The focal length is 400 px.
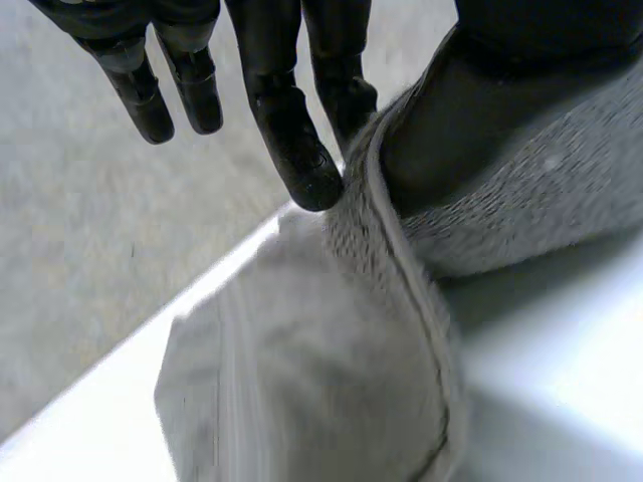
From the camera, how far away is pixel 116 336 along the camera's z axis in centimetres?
61.0

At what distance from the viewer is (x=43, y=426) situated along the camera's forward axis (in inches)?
19.64

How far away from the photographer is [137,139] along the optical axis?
24.00 inches

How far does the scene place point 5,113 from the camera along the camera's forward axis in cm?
53.5

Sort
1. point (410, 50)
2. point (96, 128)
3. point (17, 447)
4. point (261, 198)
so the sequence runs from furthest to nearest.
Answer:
point (410, 50), point (261, 198), point (96, 128), point (17, 447)

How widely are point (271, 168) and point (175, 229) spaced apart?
0.655 feet

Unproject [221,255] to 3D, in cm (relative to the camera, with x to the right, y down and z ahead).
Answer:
(-17.3, 1.9, 67.8)

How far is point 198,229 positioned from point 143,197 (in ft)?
0.323

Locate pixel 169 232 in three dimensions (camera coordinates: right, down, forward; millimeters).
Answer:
(-249, -19, 639)

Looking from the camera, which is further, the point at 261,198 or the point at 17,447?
the point at 261,198

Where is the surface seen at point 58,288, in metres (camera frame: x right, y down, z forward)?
(-0.386, 0.065, 0.573)

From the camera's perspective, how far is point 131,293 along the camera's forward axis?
2.025 feet

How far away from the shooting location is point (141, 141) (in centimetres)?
61.3

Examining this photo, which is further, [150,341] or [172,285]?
[172,285]

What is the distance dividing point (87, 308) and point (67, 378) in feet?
0.347

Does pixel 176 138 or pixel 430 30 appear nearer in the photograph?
pixel 176 138

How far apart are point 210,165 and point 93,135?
0.174 m

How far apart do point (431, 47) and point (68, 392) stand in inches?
37.07

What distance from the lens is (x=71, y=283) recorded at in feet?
1.904

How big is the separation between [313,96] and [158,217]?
359mm

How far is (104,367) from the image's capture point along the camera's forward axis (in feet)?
1.846

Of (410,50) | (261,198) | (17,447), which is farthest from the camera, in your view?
(410,50)

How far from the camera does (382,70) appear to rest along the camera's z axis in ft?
2.659
